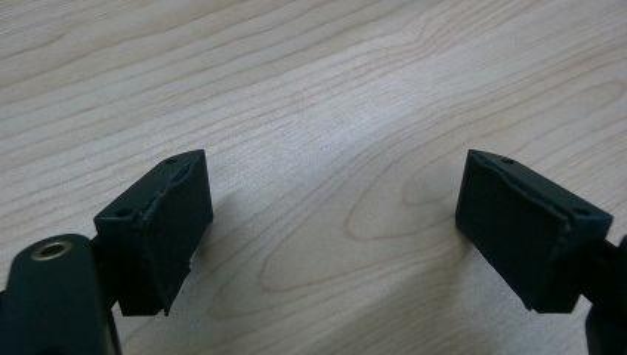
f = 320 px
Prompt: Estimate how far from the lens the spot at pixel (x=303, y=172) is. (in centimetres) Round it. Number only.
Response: 11

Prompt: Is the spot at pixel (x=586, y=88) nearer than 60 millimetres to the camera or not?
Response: No.

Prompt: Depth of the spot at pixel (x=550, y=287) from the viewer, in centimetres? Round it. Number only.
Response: 7

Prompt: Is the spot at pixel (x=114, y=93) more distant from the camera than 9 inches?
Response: No.

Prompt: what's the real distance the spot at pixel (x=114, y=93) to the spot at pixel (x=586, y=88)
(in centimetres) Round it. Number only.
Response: 19

